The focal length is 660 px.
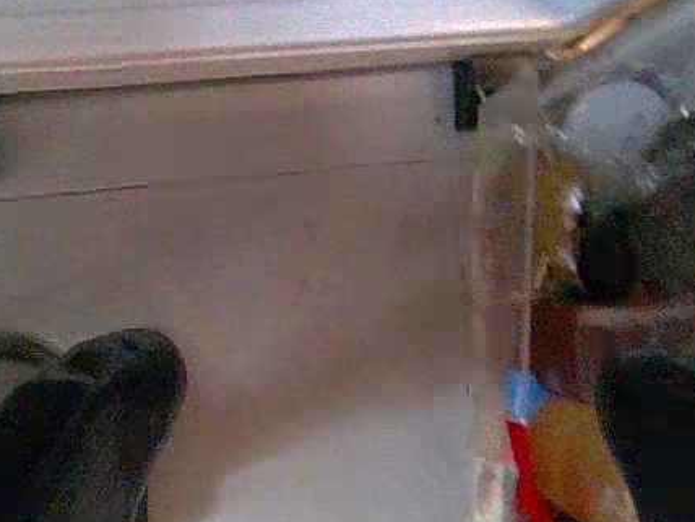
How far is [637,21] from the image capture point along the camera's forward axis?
20.10 inches

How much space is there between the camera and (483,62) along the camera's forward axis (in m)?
0.65

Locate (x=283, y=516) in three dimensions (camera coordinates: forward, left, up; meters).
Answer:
(0.636, 0.064, -0.253)

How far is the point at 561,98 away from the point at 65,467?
1.991 feet

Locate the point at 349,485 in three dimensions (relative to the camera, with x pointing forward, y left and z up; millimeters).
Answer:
(648, -2, -226)

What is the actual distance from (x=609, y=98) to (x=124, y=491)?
1.760 ft

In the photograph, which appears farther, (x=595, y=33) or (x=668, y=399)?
(x=595, y=33)

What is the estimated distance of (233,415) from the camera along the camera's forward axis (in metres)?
0.63

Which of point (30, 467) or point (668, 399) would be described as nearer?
point (30, 467)

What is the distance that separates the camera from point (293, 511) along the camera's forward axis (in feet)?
2.09

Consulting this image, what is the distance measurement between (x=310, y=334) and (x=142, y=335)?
1.822 feet

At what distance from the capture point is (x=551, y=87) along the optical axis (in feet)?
2.04

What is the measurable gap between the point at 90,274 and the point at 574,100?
1.518 ft

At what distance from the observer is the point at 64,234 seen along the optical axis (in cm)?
60.4

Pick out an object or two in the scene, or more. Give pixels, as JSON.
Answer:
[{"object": "door bin", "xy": [502, 322]}]

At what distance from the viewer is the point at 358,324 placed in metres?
0.66

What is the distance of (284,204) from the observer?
0.65 m

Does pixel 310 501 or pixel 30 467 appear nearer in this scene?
pixel 30 467
